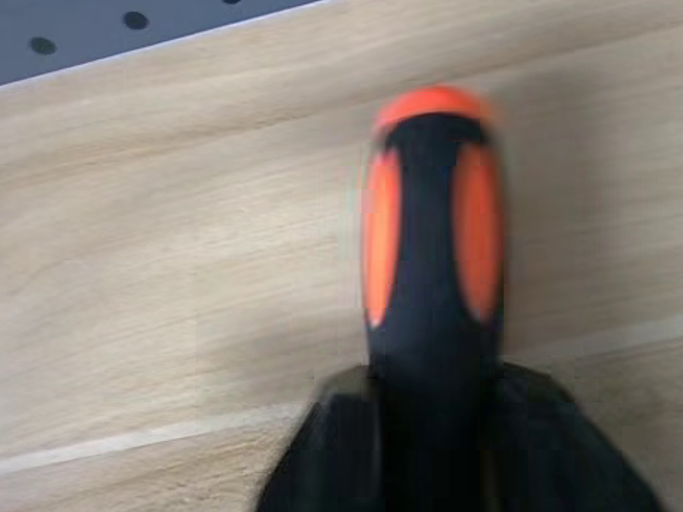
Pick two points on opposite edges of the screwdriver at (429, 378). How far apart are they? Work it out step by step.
Actual span ~ 1.9 cm
Edge pixels: (374, 378), (489, 378)
Span in the image = 489 - 374 = 115 px
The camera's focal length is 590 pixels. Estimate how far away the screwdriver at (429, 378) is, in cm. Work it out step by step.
Distance = focal length * actual span / span in the image = 590 * 1.9 / 115 = 9.7 cm
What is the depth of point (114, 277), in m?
0.13
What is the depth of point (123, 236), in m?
0.14
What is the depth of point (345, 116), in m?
0.13
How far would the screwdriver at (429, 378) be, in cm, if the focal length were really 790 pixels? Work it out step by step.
Distance = focal length * actual span / span in the image = 790 * 1.9 / 115 = 13.1 cm
